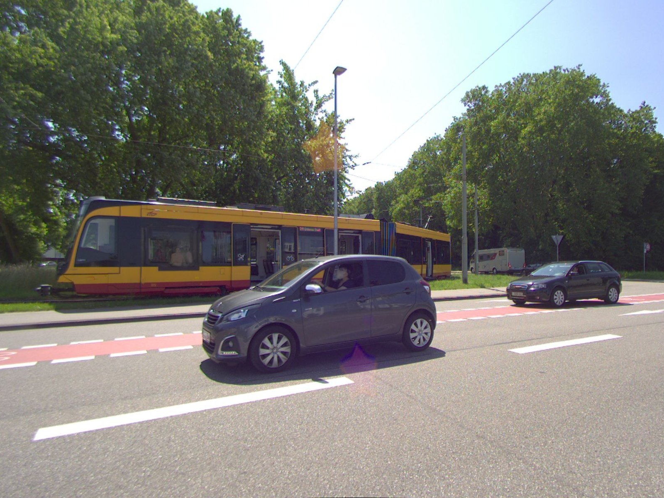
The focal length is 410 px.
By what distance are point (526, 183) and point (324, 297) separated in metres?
49.0

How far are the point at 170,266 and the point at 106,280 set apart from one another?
6.32 feet

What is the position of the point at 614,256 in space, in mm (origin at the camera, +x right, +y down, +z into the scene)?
(29266, 726, 40465)

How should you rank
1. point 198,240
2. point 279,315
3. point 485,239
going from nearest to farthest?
point 279,315 < point 198,240 < point 485,239

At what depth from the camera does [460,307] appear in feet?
38.6

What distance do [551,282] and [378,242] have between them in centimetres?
867

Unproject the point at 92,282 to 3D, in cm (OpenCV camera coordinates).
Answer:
(-753, 102, 1344)

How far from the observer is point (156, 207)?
14.4m

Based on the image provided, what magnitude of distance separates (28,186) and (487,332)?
27129mm

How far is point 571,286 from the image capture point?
12618 mm

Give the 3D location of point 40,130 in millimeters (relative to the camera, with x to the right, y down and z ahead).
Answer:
(-14547, -5684, 21549)

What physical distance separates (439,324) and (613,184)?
140ft

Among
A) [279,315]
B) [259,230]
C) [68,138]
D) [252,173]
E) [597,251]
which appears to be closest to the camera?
[279,315]

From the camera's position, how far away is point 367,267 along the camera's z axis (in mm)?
6358

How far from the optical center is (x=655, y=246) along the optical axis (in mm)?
41414

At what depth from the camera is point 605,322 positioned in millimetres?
8402

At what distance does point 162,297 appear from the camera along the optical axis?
540 inches

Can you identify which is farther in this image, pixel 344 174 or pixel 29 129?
pixel 344 174

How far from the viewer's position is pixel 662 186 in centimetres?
4434

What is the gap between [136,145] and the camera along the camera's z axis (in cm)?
2482

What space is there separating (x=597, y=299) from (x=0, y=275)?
74.5ft

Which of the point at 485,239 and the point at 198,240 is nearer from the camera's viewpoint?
the point at 198,240

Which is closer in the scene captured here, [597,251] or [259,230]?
[259,230]
